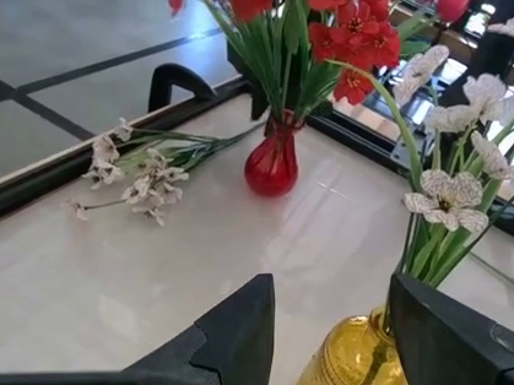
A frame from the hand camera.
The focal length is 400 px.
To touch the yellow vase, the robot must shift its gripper 3.3 cm to the right, 12.4 cm down and 12.0 cm forward.
